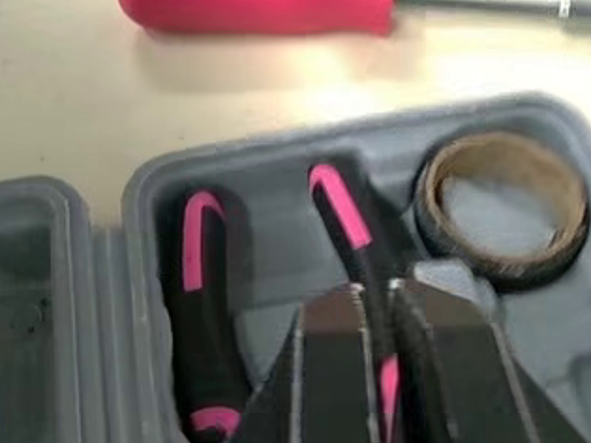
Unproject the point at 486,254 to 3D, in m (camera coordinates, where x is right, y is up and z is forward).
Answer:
(0.044, -0.007, 0.168)

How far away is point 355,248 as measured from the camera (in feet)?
0.54

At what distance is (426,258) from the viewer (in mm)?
171

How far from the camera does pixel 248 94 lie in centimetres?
21.9

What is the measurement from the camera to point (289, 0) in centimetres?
22.3

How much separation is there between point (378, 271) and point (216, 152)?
5.0 cm

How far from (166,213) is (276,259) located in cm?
2.9

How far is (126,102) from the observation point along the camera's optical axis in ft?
0.72

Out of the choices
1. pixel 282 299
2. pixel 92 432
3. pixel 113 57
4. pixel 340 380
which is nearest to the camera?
pixel 340 380

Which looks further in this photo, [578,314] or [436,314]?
[578,314]

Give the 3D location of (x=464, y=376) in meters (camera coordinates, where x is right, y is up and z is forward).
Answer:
(0.016, -0.014, 0.068)

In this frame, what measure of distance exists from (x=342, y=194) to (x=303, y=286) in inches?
0.93

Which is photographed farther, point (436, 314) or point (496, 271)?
point (496, 271)

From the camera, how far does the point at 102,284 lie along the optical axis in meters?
0.16

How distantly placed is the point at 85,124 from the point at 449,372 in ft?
0.56

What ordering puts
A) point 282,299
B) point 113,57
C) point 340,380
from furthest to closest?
point 113,57, point 282,299, point 340,380

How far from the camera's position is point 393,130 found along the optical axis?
0.18 meters

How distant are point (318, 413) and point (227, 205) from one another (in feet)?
0.39

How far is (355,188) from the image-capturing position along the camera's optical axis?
0.577ft

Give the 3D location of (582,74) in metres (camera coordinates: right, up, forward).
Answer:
(0.086, 0.044, 0.220)

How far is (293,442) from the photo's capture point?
6.2 cm

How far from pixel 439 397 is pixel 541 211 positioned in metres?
0.12

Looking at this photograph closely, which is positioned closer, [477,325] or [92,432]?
[477,325]
